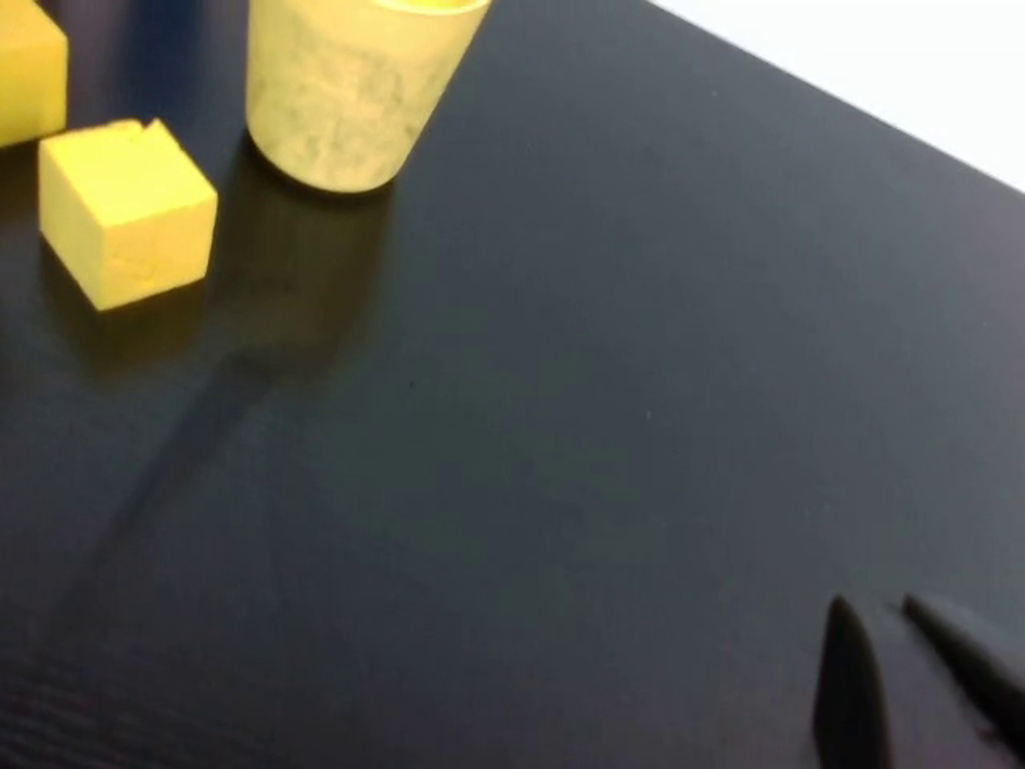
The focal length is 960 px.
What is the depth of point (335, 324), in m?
0.320
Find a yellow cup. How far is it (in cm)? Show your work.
Location: (353, 80)
Edges: (245, 96), (441, 96)
Apparent span = 441 - 245 = 196 px
Real span ≈ 7.1 cm
Depth = focal length × real span / apparent span = 960 × 7.1 / 196 = 34.8 cm
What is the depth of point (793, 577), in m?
0.329
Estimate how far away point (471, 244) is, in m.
0.371
